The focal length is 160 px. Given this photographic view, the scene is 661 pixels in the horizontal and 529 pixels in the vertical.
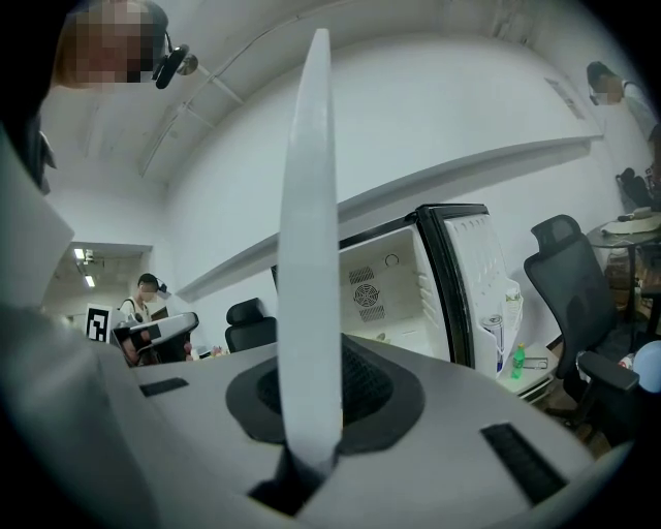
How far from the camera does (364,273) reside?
1.797 ft

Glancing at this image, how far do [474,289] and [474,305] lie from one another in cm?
3.1

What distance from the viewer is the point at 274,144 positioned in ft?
2.89

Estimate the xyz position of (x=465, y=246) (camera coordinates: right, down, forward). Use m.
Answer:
(0.282, -0.031, 0.269)

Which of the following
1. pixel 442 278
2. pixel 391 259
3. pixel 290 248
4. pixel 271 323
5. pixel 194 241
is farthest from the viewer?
pixel 194 241

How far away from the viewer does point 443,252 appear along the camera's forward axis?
0.806 ft

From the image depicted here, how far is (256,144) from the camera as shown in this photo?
934 mm

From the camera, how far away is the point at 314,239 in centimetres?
6.1

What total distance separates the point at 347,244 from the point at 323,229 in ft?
0.94

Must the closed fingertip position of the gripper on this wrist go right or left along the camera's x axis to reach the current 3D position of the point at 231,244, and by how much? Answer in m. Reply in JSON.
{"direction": "left", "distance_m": 0.681}

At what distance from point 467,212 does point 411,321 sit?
1.229 ft

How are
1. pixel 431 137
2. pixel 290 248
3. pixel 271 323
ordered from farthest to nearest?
pixel 271 323, pixel 431 137, pixel 290 248

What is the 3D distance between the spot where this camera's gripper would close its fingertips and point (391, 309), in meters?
0.46

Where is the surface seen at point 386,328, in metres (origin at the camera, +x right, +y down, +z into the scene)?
(0.193, 0.234, 0.505)

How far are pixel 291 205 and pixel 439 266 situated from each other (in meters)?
0.29

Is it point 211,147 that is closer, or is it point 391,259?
point 391,259

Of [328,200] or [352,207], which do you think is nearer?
[328,200]

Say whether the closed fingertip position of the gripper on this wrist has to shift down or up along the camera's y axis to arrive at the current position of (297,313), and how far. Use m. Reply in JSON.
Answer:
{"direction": "up", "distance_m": 0.033}

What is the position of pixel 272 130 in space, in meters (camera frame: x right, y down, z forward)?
(-0.429, -0.943, 0.893)

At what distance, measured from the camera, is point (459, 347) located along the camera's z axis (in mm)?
233

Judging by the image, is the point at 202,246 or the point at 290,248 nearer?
the point at 290,248

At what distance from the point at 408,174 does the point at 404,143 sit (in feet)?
0.62

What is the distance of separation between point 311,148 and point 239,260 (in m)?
1.19

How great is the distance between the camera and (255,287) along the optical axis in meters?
1.06

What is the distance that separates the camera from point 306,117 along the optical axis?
69 millimetres

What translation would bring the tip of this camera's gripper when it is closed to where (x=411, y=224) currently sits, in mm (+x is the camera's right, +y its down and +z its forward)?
(172, -128, 191)

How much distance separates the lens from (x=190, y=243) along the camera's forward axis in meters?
1.17
